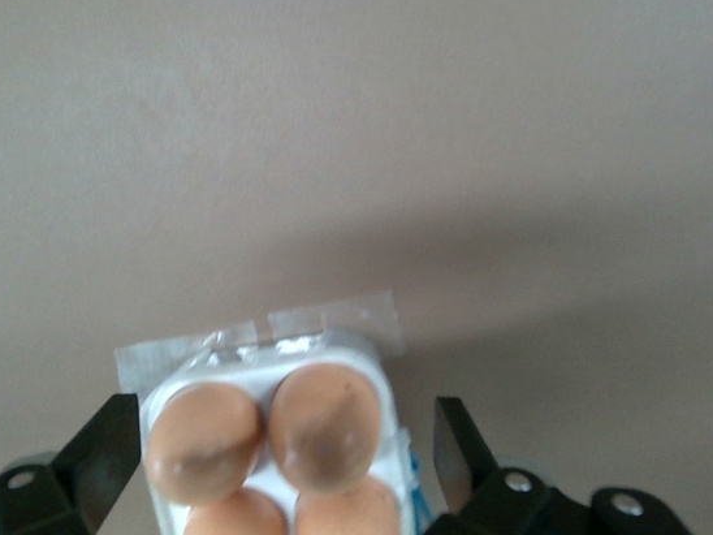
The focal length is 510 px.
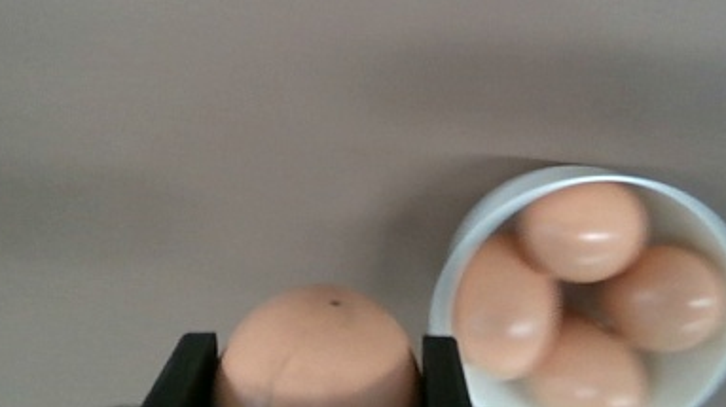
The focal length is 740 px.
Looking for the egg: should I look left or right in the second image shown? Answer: right
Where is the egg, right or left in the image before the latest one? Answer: left
